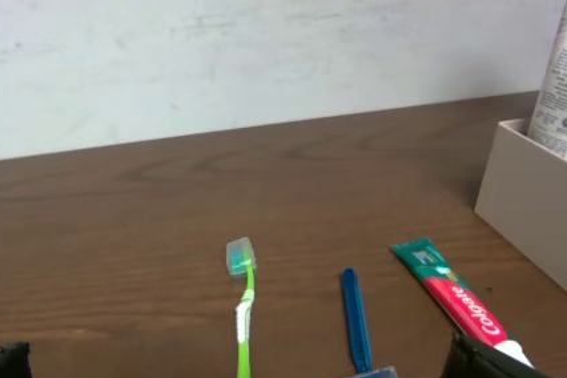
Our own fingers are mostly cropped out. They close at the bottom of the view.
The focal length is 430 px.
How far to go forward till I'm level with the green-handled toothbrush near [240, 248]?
25.1 centimeters
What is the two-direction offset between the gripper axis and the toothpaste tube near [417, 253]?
15.3 centimeters right, then 11.5 centimeters down
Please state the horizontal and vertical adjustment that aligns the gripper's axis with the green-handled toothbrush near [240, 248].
1.0 centimeters right, then 12.4 centimeters down
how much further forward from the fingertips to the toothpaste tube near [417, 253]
22.9 centimeters
